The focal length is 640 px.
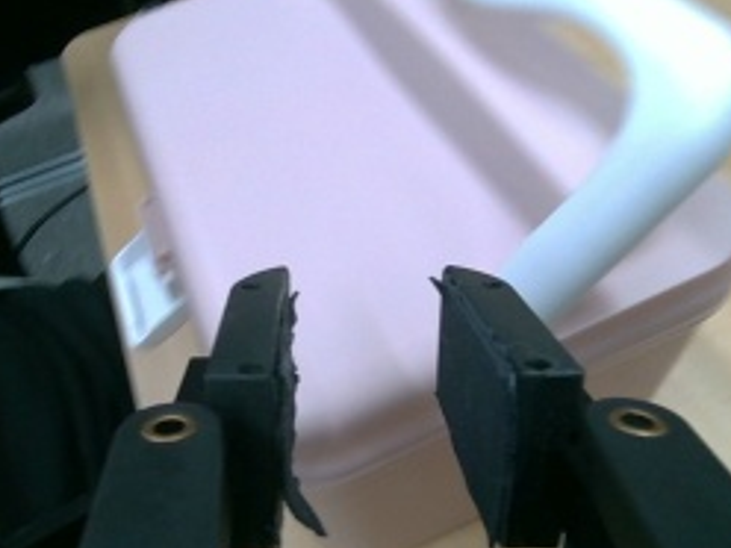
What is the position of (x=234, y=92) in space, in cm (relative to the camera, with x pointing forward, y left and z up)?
(23.7, 4.9, 6.8)

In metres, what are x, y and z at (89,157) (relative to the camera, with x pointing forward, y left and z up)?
(0.457, 0.203, 0.086)

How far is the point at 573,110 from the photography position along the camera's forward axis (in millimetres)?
212

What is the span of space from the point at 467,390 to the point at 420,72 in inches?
6.58

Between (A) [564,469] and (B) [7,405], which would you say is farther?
(B) [7,405]

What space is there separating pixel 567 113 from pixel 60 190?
123.9 centimetres

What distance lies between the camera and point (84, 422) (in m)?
0.33

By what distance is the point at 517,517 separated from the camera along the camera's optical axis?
0.255ft

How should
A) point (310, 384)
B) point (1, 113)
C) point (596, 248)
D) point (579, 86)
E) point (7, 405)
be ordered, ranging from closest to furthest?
point (596, 248) → point (310, 384) → point (579, 86) → point (7, 405) → point (1, 113)

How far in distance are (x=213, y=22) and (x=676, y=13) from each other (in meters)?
0.19

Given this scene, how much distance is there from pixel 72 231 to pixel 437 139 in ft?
3.70

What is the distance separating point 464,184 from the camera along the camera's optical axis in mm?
200

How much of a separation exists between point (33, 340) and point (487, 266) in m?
0.29

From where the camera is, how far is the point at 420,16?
0.25m

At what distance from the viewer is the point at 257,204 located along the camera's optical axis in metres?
0.20

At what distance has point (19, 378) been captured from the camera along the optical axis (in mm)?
328

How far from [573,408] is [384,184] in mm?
138

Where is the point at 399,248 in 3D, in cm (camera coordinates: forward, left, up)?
(18.9, -1.0, 0.7)

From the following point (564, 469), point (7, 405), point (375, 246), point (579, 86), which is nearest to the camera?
point (564, 469)

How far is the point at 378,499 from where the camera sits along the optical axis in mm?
204

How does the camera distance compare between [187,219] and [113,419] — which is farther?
[113,419]

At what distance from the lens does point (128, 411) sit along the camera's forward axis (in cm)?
35.1

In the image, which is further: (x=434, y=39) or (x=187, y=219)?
(x=434, y=39)
